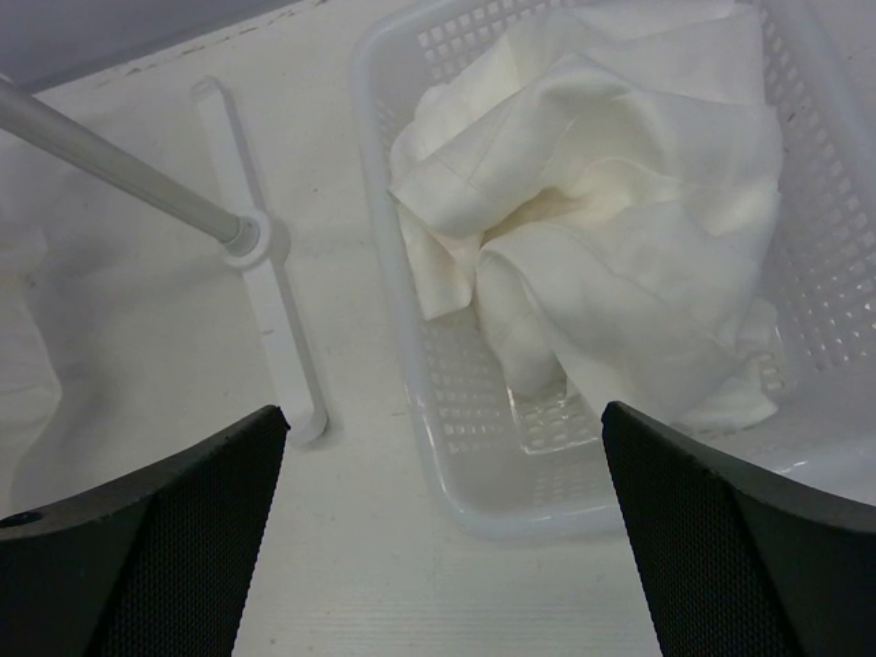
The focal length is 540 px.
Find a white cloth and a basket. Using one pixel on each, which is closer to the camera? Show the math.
White cloth: pixel (585, 184), depth: about 31.5 cm
Basket: pixel (515, 466), depth: about 35.1 cm
Comparison: 31.5 < 35.1
Closer: white cloth
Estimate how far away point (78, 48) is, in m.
0.595
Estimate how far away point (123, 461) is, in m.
0.474
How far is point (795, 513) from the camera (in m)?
0.069
